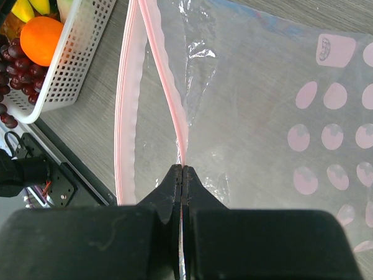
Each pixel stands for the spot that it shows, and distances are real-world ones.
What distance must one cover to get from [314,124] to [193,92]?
18.0 centimetres

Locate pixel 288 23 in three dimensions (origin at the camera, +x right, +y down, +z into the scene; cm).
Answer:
(14.0, -16.0, 33.1)

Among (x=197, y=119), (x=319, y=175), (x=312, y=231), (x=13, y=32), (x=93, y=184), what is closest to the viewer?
(x=312, y=231)

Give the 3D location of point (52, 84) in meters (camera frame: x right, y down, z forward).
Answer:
(-0.221, -0.092, 0.399)

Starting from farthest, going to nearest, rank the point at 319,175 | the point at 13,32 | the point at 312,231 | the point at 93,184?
the point at 93,184
the point at 13,32
the point at 319,175
the point at 312,231

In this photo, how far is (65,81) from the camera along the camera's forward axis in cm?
42.3

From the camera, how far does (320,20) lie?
1.032ft

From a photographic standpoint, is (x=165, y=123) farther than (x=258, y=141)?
Yes

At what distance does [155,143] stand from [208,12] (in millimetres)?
225

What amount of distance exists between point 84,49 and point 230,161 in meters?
0.318

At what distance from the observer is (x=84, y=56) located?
0.438m

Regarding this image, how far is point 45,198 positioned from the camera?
55.2 cm

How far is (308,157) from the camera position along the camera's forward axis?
0.326 m

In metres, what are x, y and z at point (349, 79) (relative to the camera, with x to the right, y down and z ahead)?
(0.206, -0.077, 0.305)

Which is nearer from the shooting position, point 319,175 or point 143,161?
point 319,175

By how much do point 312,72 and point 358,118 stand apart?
0.270ft

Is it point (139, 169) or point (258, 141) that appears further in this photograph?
point (139, 169)

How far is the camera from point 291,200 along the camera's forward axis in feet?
1.111

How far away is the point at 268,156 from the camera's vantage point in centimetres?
34.8

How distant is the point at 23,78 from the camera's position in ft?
1.292

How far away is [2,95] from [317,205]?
1.729 feet

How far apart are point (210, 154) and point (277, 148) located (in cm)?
9.9

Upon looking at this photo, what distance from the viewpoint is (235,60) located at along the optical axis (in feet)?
1.181
